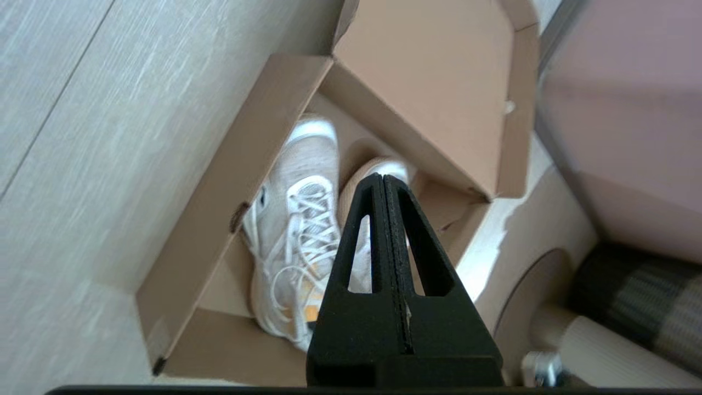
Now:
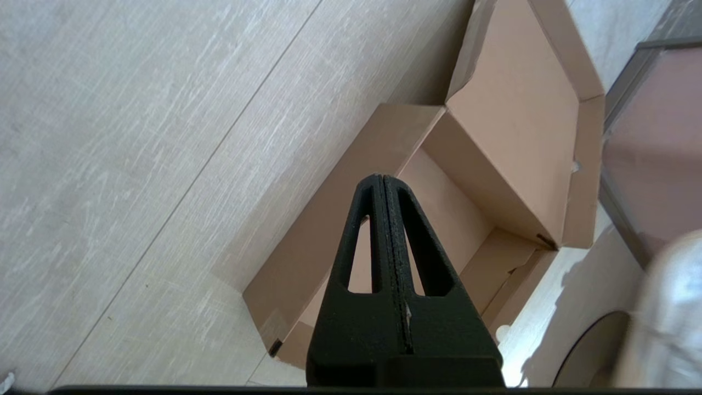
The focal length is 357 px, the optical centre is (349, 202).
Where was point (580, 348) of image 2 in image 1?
[522, 288]
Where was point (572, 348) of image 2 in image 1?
[515, 288]
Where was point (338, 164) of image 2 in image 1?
[237, 112]
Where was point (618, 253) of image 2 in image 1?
[557, 194]
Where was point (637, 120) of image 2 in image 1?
[577, 51]
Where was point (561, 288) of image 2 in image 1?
[503, 233]
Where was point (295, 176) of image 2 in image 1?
[182, 130]
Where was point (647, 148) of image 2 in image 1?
[586, 82]
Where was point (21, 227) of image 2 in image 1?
out of view
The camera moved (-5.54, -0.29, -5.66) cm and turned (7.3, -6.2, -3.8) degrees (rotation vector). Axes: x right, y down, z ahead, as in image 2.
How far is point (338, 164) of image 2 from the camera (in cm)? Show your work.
Match in image 1: (237, 112)
Lens distortion: small
Without the rotation = (237, 112) rotated by (-7.3, 6.2, 3.8) degrees = (285, 155)
Shift in x = 285 - 338 = -53 px
Pixels from centre = 285 - 349 = -64 px
Depth = (focal length × move right - pixels from centre × move ahead) / shift = (357 × (-5.54) - (-64) × (-5.66)) / (-53) = (-1977.78 - 362.24) / (-53) = -2340.02 / (-53) = 44.2 cm
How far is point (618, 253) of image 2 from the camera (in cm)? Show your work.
Match in image 1: (557, 194)
Lens distortion: small
Without the rotation = (557, 194) rotated by (-7.3, 6.2, 3.8) degrees = (613, 257)
Shift in x = 613 - 618 = -5 px, too small to triangulate
Depth by eye ≈ 78.4 cm
